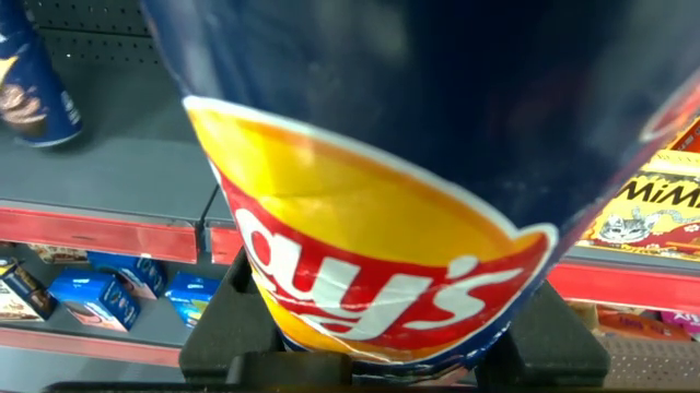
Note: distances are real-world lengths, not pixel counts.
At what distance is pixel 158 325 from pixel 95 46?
0.491m

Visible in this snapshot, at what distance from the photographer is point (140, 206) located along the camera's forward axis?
0.375 meters

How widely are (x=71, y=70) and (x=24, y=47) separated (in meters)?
0.179

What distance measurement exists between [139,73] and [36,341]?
550 millimetres

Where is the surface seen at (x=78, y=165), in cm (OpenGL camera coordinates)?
(-31.7, 3.4, -41.4)

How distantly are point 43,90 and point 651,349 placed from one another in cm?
70.5

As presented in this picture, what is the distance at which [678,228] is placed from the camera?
1.091 feet

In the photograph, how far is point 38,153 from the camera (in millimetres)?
424

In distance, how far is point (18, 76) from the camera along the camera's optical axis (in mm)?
380

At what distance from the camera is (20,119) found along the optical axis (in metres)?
0.395

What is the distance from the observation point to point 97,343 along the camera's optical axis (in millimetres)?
660

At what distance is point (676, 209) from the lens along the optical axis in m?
0.317

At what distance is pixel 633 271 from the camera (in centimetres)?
35.6

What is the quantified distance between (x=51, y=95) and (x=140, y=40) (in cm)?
17.7

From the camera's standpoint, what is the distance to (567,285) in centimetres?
36.5

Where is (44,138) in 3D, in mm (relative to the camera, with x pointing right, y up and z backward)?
(-355, 65, -412)

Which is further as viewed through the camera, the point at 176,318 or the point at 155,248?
the point at 176,318

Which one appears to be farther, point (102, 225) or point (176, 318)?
point (176, 318)

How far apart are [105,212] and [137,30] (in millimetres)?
316

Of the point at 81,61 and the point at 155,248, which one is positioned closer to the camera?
the point at 155,248

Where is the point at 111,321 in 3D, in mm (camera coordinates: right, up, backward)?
(-430, -229, -638)
